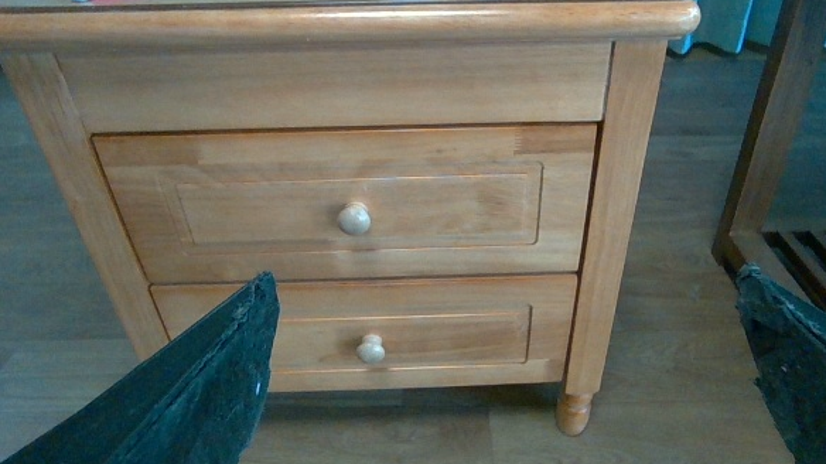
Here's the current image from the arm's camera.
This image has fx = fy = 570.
how far ahead of the gripper tips is the drawer @ (224, 207) along its axis
(Unit: millimeters)
Approximately 289 millimeters

How much left-right adjustment before the fingers are lined up with the drawer @ (224, 207) in millimeters?
190 millimeters left

